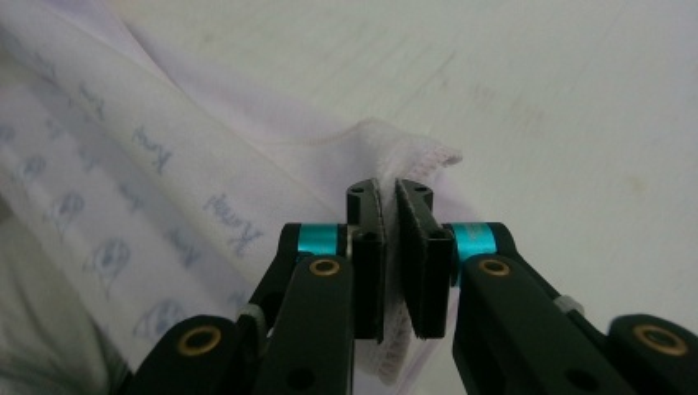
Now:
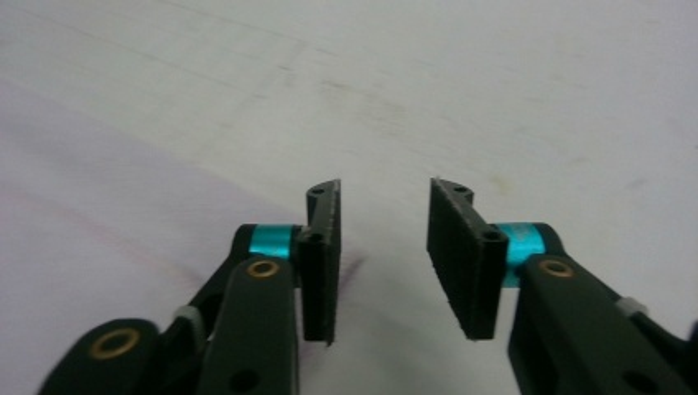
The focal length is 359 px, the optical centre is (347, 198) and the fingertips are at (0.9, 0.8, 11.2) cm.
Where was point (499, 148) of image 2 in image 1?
[634, 155]
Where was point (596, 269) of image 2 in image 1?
out of view
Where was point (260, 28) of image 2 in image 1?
[416, 39]
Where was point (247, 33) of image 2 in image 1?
[405, 42]
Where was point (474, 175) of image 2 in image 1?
[610, 175]
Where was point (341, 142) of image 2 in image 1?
[488, 138]
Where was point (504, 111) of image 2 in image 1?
[639, 124]
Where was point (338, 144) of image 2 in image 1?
[485, 139]
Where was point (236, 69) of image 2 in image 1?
[396, 71]
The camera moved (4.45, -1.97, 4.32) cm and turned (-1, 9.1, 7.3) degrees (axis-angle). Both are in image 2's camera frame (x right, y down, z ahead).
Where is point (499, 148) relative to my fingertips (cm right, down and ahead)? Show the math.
In image 1: (634, 155)
Lens distortion: small
Corrected for the turn = (634, 155) rotated by (1, -9.1, -7.3) degrees = (544, 124)
Disparity in x = 544 - 499 = 45 px
Pixels from centre = 544 - 347 = 197 px
Depth = (focal length * move right - pixels from centre * move ahead) / disparity = (359 * 4.45 - 197 * 4.32) / 45 = (1597.55 - 851.04) / 45 = 746.51 / 45 = 16.6 cm
Right of the camera = (x - centre x) * depth / focal length = (499 - 347) * 16.6 / 359 = 7.0 cm
Down from the camera = (y - centre y) * depth / focal length = (148 - 198) * 16.6 / 359 = -2.3 cm
Offset = (right, down, depth) - fingertips = (7.0, -2.3, 16.6) - (0.9, 0.8, 11.2) = (6.1, -3.1, 5.4) cm
Between the fingers? no
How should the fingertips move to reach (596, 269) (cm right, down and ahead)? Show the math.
In image 1: out of view, so can't triangulate
Depth by eye: about 12.7 cm
Right of the camera = (x - centre x) * depth / focal length = (596 - 347) * 12.7 / 359 = 8.8 cm
Down from the camera = (y - centre y) * depth / focal length = (269 - 198) * 12.7 / 359 = 2.5 cm
Offset = (right, down, depth) - fingertips = (8.8, 2.5, 12.7) - (0.9, 0.8, 11.2) = (7.9, 1.7, 1.5) cm
Between the fingers? no
